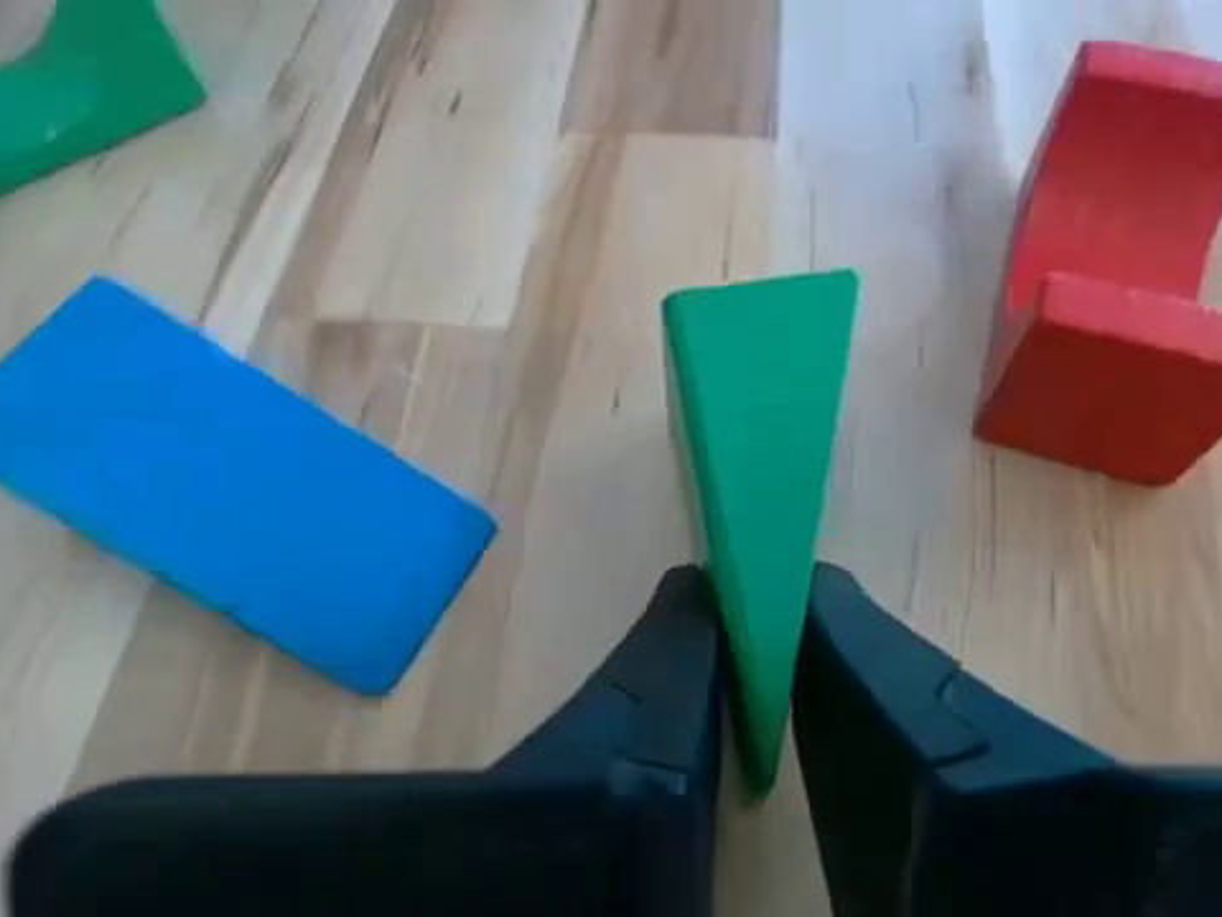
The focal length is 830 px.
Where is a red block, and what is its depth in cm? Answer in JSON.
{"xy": [1129, 373], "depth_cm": 11.0}
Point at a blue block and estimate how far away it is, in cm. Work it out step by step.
Location: (120, 421)
Opposite edges: (7, 354), (440, 613)
Apparent span = √((440 - 7)² + (613 - 354)²) = 505 px
Actual span ≈ 6.9 cm
Depth = focal length · actual span / apparent span = 830 · 6.9 / 505 = 11.3 cm
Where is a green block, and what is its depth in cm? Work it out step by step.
Location: (759, 332)
Opposite edges: (761, 284), (761, 796)
Apparent span = 796 - 284 = 512 px
Actual span ≈ 5.7 cm
Depth = focal length · actual span / apparent span = 830 · 5.7 / 512 = 9.2 cm
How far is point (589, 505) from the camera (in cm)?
13.0
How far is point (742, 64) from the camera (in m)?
0.177
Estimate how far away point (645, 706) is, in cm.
6.8
